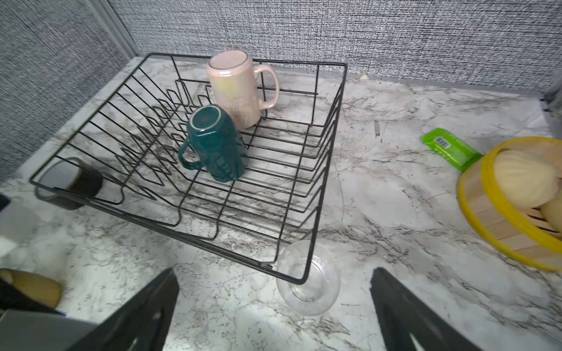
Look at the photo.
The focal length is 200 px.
Q1. The dark teal mug @ x=213, y=138 narrower than 0.05m? Reply YES or NO.
A1. NO.

Q2. in the picture, is the dark teal mug @ x=213, y=138 down or up relative to the pale pink mug @ x=233, y=72?
A2. Down.

Q3. To head to the dark teal mug @ x=213, y=138, should the dish rack @ x=238, y=218 move down or up in the image?
A3. Up.

